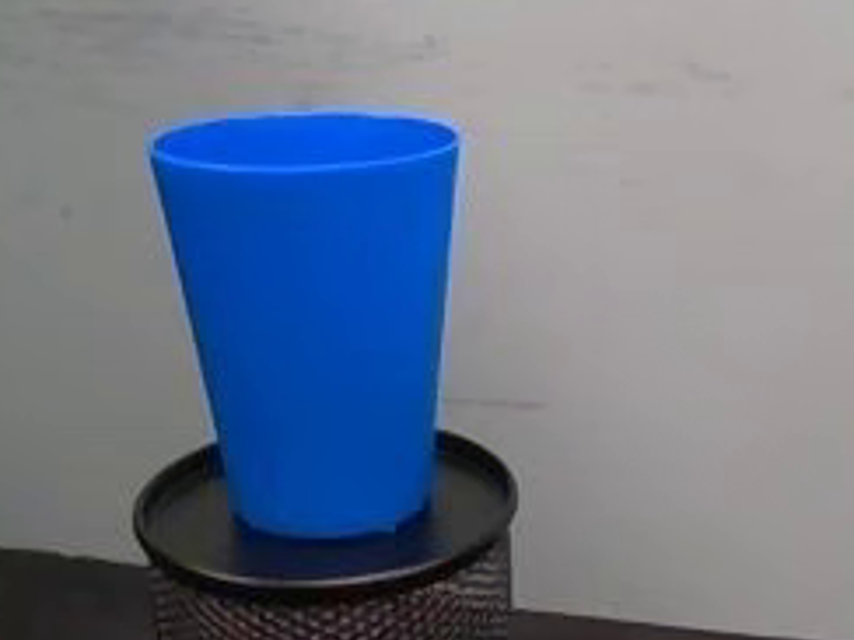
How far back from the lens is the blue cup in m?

0.260 metres

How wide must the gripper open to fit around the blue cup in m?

0.051 metres

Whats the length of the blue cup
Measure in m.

0.095 metres

